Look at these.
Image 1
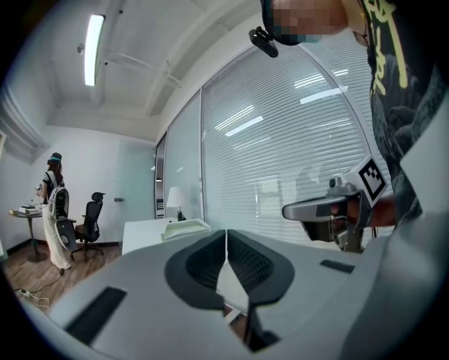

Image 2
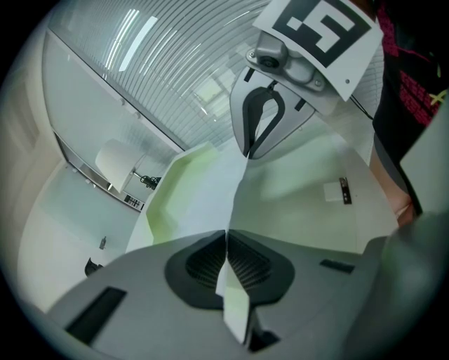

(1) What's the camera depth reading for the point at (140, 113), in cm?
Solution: 32.7
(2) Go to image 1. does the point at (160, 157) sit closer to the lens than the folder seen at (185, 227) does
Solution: no
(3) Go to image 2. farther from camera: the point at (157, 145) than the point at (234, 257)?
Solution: yes
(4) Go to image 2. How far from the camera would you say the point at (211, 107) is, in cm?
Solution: 34.1
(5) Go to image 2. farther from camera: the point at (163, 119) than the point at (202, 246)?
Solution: yes
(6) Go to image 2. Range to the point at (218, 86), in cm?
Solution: 28.4
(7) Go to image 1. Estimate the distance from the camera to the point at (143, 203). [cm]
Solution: 212.5
